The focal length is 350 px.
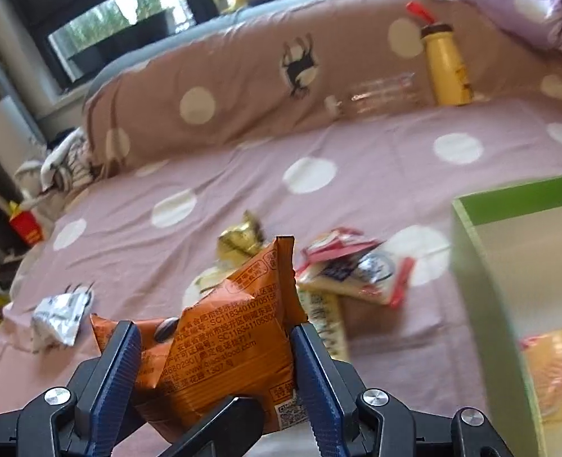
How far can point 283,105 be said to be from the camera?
1.942ft

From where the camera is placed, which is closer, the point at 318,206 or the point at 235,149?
the point at 318,206

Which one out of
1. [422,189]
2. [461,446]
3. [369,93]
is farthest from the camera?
[369,93]

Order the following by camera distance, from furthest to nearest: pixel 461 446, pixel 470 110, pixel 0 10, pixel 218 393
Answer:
1. pixel 0 10
2. pixel 470 110
3. pixel 218 393
4. pixel 461 446

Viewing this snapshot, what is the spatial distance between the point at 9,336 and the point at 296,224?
1.330 feet

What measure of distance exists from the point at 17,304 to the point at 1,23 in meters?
1.164

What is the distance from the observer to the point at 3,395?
278 mm

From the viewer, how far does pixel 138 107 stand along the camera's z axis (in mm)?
608

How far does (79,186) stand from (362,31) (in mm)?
637

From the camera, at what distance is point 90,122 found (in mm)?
628

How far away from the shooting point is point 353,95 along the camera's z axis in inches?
21.66

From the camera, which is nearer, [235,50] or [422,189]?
[422,189]

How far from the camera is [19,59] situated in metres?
0.921

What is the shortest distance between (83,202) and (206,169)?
260 mm

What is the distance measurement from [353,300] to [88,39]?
139.5 cm

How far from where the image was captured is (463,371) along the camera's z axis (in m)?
0.217

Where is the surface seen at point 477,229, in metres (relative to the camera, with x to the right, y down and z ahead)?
(0.172, -0.001, 0.267)

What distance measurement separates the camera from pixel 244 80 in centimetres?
57.9

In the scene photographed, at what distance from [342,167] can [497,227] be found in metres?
0.222

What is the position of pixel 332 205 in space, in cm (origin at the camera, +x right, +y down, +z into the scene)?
(6.0, -2.7, 39.5)

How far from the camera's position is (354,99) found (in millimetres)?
548

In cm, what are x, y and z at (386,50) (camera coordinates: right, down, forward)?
(19.3, -30.2, 52.4)

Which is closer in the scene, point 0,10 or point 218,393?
point 218,393
